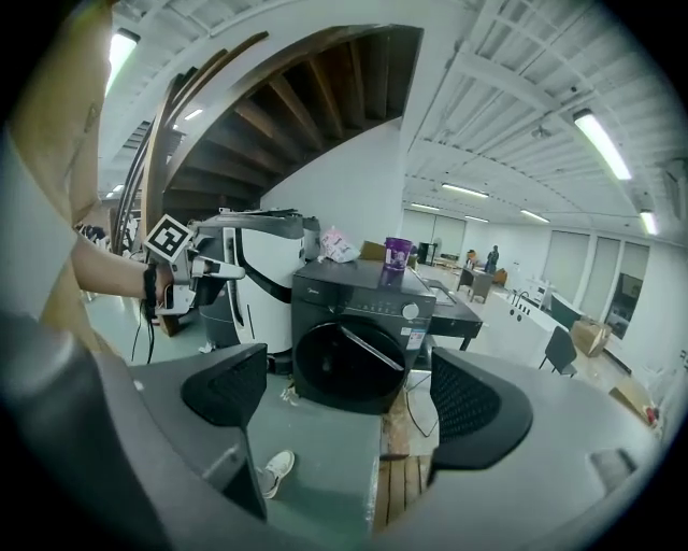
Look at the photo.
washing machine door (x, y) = (x=334, y=375)
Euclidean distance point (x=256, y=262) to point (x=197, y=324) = 131 cm
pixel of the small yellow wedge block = Small yellow wedge block not found
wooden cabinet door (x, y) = No wooden cabinet door visible
